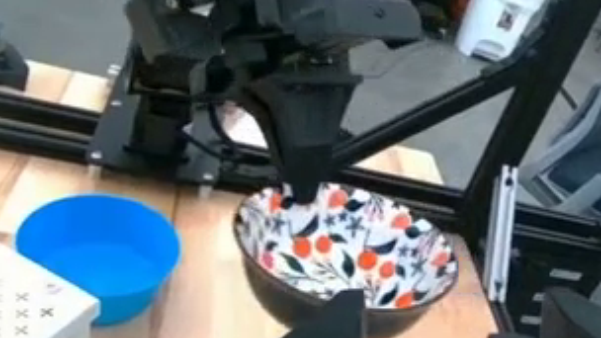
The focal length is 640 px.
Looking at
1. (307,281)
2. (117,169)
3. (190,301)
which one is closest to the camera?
(307,281)

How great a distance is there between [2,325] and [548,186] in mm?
1690

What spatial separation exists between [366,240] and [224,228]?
29.7 centimetres

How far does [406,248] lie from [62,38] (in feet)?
8.115

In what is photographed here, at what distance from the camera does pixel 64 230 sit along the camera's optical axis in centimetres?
56.0

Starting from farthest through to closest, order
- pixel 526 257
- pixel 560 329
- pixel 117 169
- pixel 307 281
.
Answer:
pixel 526 257 → pixel 117 169 → pixel 307 281 → pixel 560 329

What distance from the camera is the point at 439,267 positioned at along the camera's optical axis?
339mm

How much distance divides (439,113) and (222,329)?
0.311 m

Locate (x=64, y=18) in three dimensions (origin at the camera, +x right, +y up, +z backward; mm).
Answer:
(-910, 584, -2730)

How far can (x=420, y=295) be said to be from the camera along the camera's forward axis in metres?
0.338

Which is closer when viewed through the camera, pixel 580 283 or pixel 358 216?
pixel 358 216

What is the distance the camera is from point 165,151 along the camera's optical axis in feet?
2.202

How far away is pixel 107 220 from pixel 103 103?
24.0 cm

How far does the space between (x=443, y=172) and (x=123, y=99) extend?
6.121ft

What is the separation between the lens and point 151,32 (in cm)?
33.9

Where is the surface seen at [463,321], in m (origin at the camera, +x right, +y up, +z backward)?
(0.166, -0.155, -0.628)

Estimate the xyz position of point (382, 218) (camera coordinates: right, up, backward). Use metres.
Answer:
(0.050, -0.030, -0.379)

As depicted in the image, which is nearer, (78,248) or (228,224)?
(78,248)

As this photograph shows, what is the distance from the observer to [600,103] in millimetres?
1653

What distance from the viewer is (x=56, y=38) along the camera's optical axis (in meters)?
2.587

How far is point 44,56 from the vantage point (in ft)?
8.032

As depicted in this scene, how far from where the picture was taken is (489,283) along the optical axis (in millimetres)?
678

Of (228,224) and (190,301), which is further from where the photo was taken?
(228,224)
